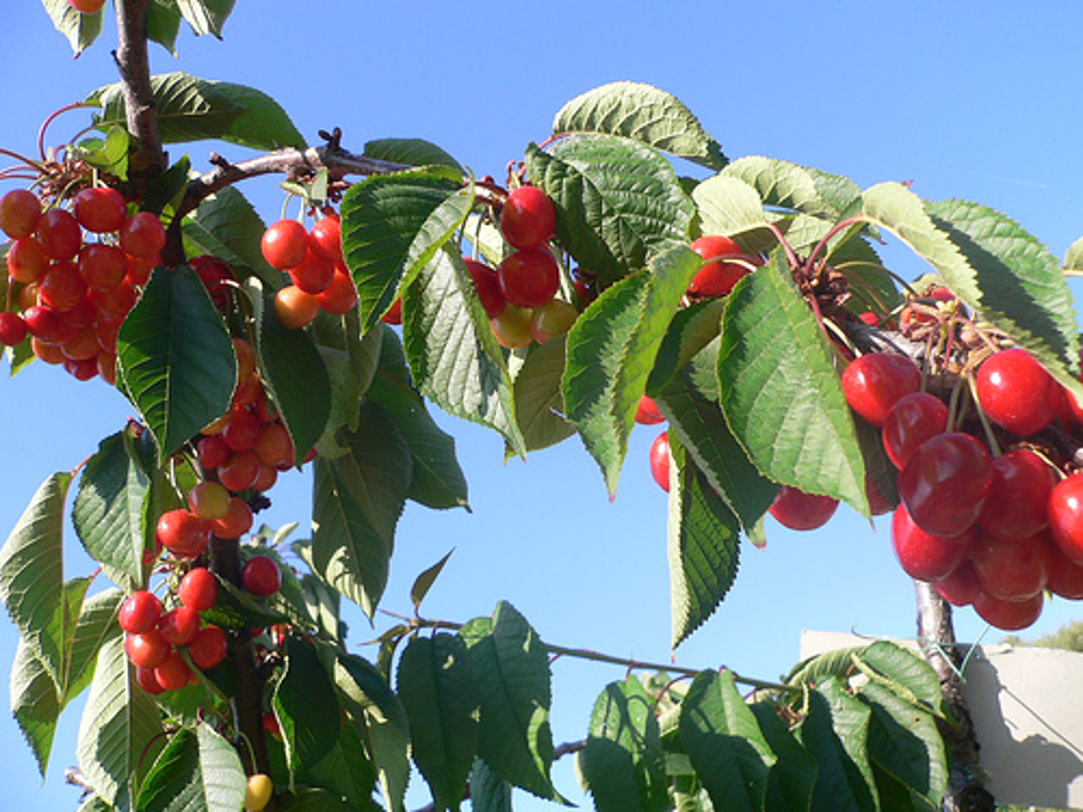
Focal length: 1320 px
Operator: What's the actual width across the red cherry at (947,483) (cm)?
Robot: 2.5 cm
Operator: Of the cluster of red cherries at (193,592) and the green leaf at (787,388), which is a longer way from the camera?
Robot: the cluster of red cherries
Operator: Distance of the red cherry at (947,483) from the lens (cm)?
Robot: 32.2 cm
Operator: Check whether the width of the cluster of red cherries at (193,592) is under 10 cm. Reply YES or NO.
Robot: YES
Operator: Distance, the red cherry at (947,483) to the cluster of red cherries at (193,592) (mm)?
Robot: 339 mm
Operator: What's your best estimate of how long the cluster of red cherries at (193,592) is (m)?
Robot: 0.089 m
